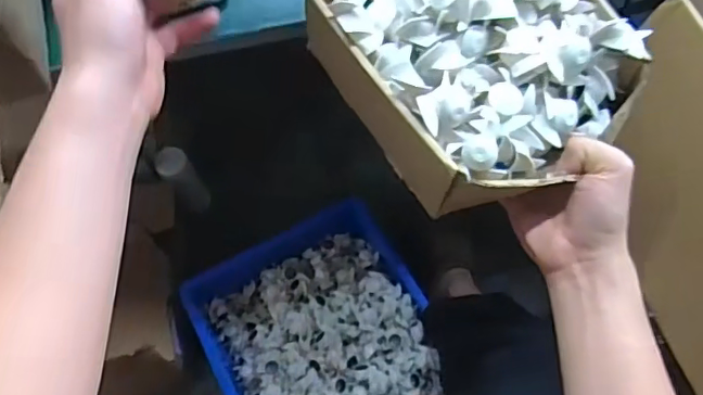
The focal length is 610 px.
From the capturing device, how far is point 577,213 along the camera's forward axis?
1.383 feet

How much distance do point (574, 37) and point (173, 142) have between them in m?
0.95

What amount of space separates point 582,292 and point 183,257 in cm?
97.1

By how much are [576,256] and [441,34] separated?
18.5cm

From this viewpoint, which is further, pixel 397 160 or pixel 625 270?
pixel 397 160

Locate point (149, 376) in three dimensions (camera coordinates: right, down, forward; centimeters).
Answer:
(-34.7, 30.8, 110.1)

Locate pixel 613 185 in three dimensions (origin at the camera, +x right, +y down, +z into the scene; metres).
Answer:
(0.182, -0.009, 0.409)

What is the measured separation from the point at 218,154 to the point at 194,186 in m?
0.08

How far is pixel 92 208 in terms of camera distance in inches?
14.58

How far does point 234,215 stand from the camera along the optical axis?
49.26 inches

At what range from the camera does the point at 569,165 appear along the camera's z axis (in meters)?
0.42

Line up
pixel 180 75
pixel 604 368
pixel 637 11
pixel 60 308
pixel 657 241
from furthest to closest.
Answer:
pixel 180 75 > pixel 637 11 > pixel 657 241 > pixel 604 368 > pixel 60 308

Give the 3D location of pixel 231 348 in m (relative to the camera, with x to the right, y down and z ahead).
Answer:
(-0.204, 0.261, 1.082)

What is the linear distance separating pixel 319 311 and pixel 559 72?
2.281 ft

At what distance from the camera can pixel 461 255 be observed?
3.879 ft

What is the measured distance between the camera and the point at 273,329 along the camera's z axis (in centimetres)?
106.9

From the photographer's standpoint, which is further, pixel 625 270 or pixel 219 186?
pixel 219 186

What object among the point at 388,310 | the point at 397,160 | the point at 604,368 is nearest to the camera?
the point at 604,368

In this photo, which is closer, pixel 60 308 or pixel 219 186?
pixel 60 308

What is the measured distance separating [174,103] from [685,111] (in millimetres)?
946

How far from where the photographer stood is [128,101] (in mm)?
388

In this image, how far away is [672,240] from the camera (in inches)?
21.71

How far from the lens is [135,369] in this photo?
1.09 meters
